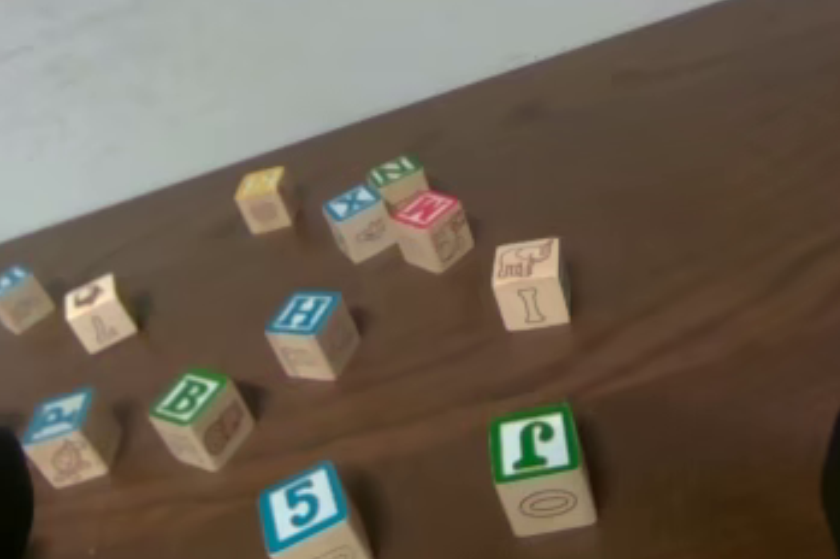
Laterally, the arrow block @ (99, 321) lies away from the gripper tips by 182 mm left.
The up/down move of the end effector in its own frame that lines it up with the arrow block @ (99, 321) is 176 mm down.
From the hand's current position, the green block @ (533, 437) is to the right.
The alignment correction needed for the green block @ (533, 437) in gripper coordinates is 41 mm right and 115 mm down.
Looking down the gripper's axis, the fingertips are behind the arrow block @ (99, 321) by 309 mm.
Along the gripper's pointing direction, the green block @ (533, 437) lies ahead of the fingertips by 143 mm.
